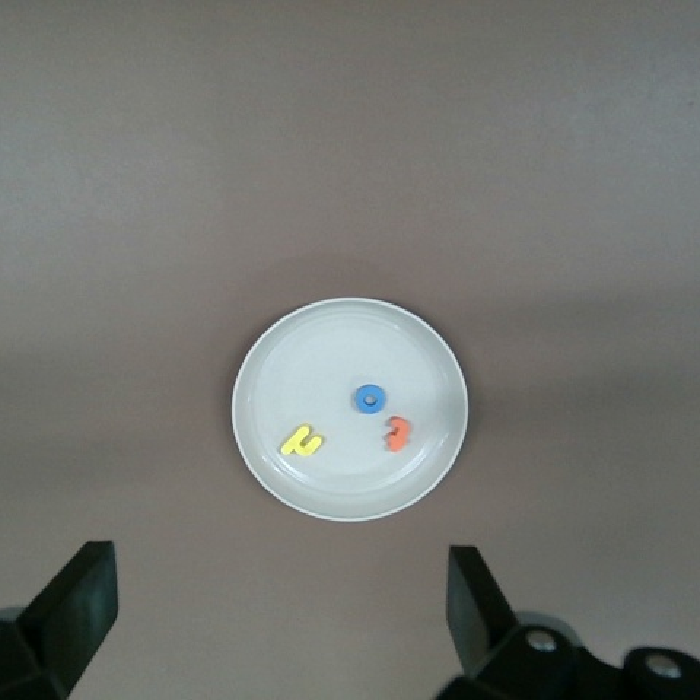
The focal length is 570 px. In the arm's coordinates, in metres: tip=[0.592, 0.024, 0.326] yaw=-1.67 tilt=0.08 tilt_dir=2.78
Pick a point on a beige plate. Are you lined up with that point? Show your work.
Beige plate: pixel (323, 363)
Spot straight below the gripper: (316, 347)
Error right in the picture ~ 0.006 m
Error up in the picture ~ -0.014 m
Picture right, in the arm's axes = (cos(yaw), sin(yaw)) = (cos(-1.67), sin(-1.67)) = (-0.099, -0.995)
Picture up, in the arm's axes = (-sin(yaw), cos(yaw)) = (0.995, -0.099)
Move = error right * picture right + error up * picture up = 0.006 * (-0.099, -0.995) + (-0.014) * (0.995, -0.099) = (-0.015, -0.005) m
Target = tip + move = (0.592, 0.024) + (-0.015, -0.005) = (0.577, 0.019) m
Distance to move = sqrt((-0.015)**2 + (-0.005)**2) = 0.016 m
Lined up (within 0.02 m)? 0.016 < 0.02, so yes
